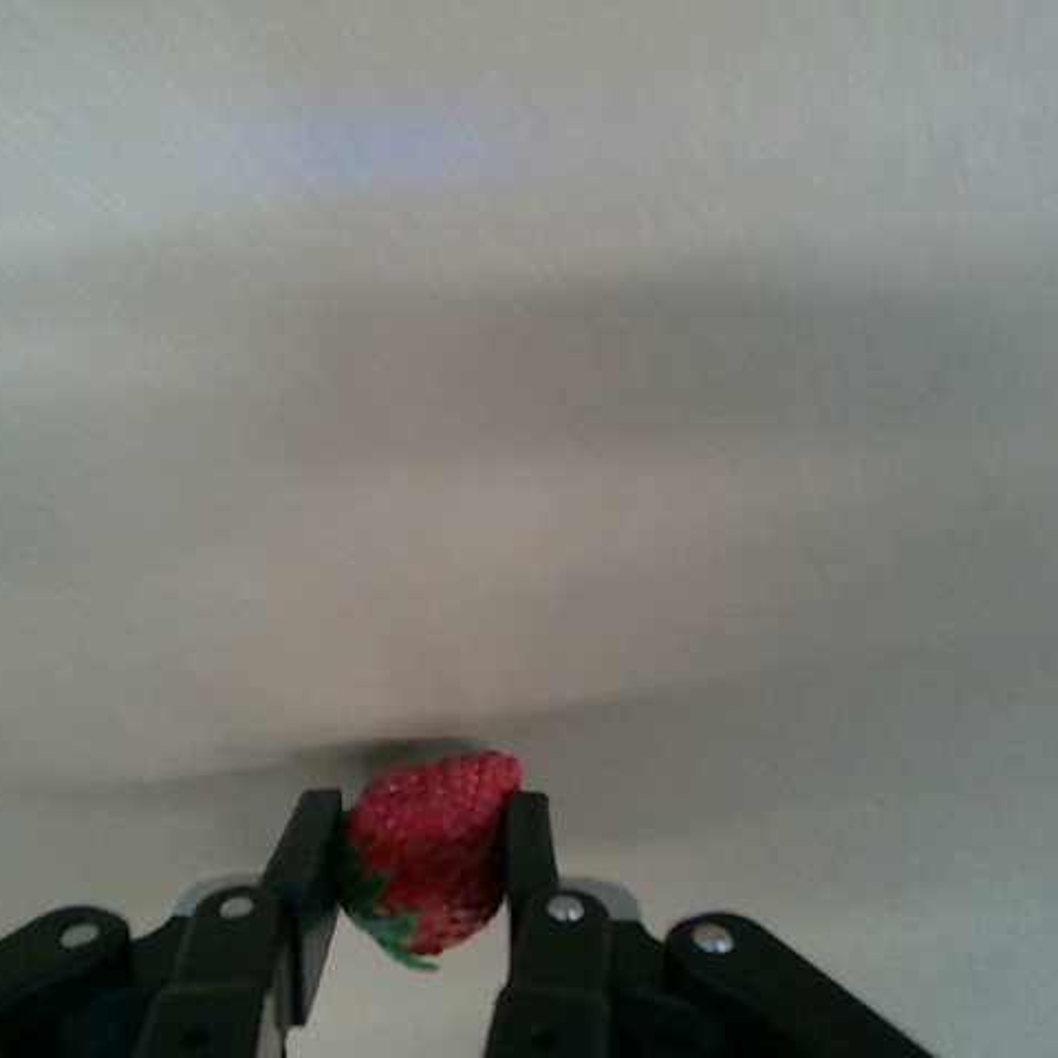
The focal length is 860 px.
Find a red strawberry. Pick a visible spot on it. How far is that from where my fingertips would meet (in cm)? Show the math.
Where the fingertips would meet: pixel (427, 843), depth ≈ 16.4 cm
Red strawberry: pixel (422, 849), depth ≈ 14.3 cm
Forward = object depth - fingertip depth = 14.3 - 16.4 = -2.1 cm
Right of the fingertips ≈ 0.0 cm
Down from the fingertips ≈ -0.6 cm
Total distance = √(forward² + right² + down²) = √((-2.1)² + 0.0² + (-0.6)²) = 2.2 cm
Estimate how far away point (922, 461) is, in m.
0.157
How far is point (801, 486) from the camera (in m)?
0.157
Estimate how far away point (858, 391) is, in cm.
15.2
